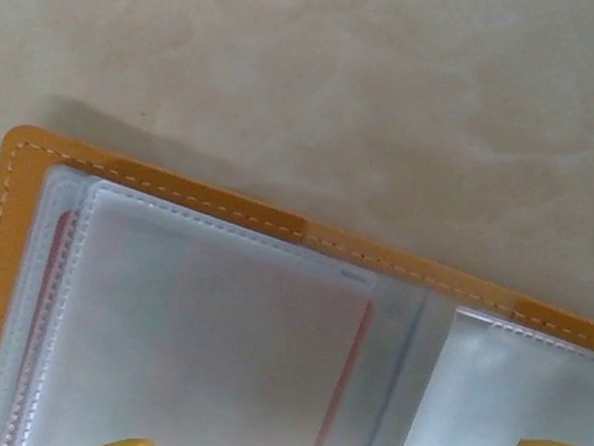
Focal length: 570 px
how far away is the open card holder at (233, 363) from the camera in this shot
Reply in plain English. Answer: The camera sees the open card holder at (233, 363) at a depth of 0.108m.
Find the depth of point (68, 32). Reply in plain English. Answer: Point (68, 32) lies at roughly 0.116m from the camera.
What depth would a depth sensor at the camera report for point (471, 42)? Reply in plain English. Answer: In camera coordinates, point (471, 42) has a depth of 0.107m.
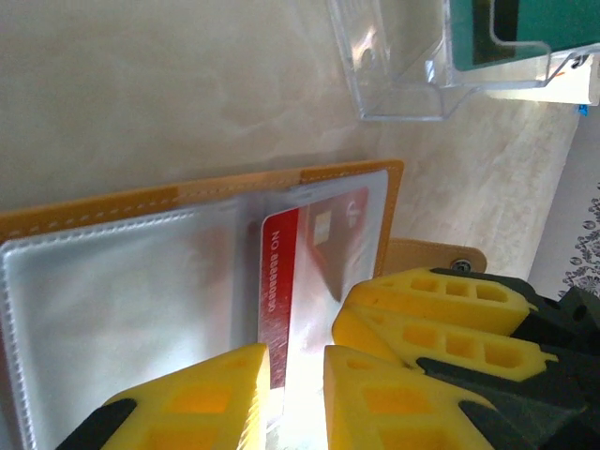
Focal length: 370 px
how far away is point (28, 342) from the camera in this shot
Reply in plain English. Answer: The camera sees point (28, 342) at a depth of 0.069m.
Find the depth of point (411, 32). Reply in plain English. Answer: Point (411, 32) lies at roughly 0.139m from the camera.
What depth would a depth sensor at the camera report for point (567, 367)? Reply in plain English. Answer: In camera coordinates, point (567, 367) has a depth of 0.101m.
